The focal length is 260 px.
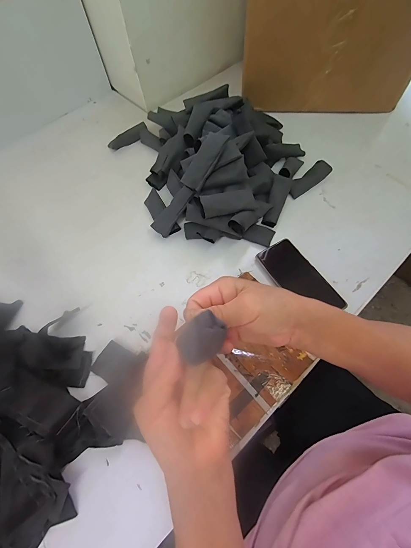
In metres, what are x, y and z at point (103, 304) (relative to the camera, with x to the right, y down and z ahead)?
(-0.184, 0.055, 0.476)

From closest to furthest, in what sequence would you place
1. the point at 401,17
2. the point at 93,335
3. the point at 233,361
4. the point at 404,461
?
the point at 404,461 → the point at 233,361 → the point at 93,335 → the point at 401,17

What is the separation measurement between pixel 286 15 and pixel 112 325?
679 millimetres

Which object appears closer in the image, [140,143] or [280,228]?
[280,228]

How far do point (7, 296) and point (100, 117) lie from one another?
0.532 metres

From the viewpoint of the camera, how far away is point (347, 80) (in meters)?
0.635

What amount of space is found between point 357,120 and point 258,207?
43.1 cm

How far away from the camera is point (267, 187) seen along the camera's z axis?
1.745 feet

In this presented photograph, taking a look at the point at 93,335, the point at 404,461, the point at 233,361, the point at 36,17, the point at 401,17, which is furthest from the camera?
the point at 36,17

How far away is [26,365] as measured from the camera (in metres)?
0.395

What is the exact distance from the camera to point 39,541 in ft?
1.081

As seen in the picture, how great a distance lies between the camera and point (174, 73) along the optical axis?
0.719 metres

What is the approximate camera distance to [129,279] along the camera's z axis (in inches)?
19.51

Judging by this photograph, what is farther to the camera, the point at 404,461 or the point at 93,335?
the point at 93,335

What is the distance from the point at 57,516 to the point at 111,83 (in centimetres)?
96.2

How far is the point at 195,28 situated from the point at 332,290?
2.396 feet

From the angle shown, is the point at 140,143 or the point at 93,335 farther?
the point at 140,143

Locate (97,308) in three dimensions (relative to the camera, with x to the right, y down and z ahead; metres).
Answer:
(-0.194, 0.062, 0.473)

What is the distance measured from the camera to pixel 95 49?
2.266ft

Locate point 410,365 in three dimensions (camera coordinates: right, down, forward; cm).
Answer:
(20.0, 9.0, 25.8)

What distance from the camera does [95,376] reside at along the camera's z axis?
1.372 ft

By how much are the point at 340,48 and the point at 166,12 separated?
393 mm

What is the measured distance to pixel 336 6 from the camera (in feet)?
1.616
